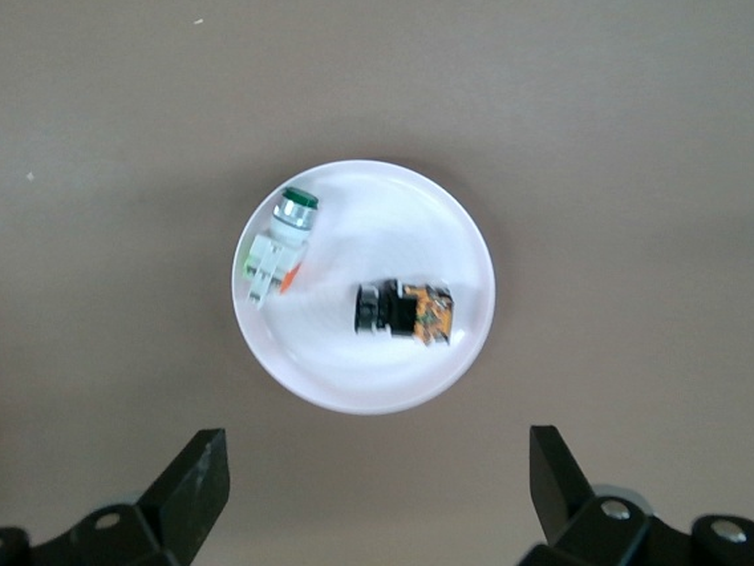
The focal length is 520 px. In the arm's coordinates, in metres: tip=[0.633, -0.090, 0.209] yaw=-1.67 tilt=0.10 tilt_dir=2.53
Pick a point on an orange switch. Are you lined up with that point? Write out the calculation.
Orange switch: at (404, 311)
Going straight down, the gripper lands at: (408, 271)
Error right in the picture ≈ -0.002 m
Error up in the picture ≈ -0.021 m
Picture right, in the arm's axes = (cos(yaw), sin(yaw)) = (cos(-1.67), sin(-1.67)) = (-0.099, -0.995)
Picture up, in the arm's axes = (-sin(yaw), cos(yaw)) = (0.995, -0.099)
Move = error right × picture right + error up × picture up = -0.002 × (-0.099, -0.995) + (-0.021) × (0.995, -0.099) = (-0.021, 0.004) m
New position = tip + move = (0.633, -0.090) + (-0.021, 0.004) = (0.612, -0.086) m
Distance to move = √((-0.021)² + 0.004²) = 0.021 m
Lined up (within 0.02 m)? 0.021 ≥ 0.02, so no
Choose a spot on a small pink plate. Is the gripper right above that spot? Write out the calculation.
Small pink plate: at (371, 385)
Going straight down, the gripper lands at: (408, 271)
Error right in the picture ≈ -0.030 m
Error up in the picture ≈ -0.089 m
Picture right, in the arm's axes = (cos(yaw), sin(yaw)) = (cos(-1.67), sin(-1.67)) = (-0.099, -0.995)
Picture up, in the arm's axes = (-sin(yaw), cos(yaw)) = (0.995, -0.099)
Move = error right × picture right + error up × picture up = -0.030 × (-0.099, -0.995) + (-0.089) × (0.995, -0.099) = (-0.086, 0.039) m
New position = tip + move = (0.633, -0.090) + (-0.086, 0.039) = (0.547, -0.051) m
Distance to move = √((-0.086)² + 0.039²) = 0.094 m
Lined up (within 0.02 m)? 0.094 ≥ 0.02, so no
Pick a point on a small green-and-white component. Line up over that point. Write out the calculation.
Small green-and-white component: at (278, 246)
Going straight down, the gripper lands at: (408, 271)
Error right in the picture ≈ -0.084 m
Error up in the picture ≈ 0.027 m
Picture right, in the arm's axes = (cos(yaw), sin(yaw)) = (cos(-1.67), sin(-1.67)) = (-0.099, -0.995)
Picture up, in the arm's axes = (-sin(yaw), cos(yaw)) = (0.995, -0.099)
Move = error right × picture right + error up × picture up = -0.084 × (-0.099, -0.995) + 0.027 × (0.995, -0.099) = (0.035, 0.081) m
New position = tip + move = (0.633, -0.090) + (0.035, 0.081) = (0.668, -0.009) m
Distance to move = √(0.035² + 0.081²) = 0.088 m
Already lined up (within 0.02 m)? 0.088 ≥ 0.02, so no
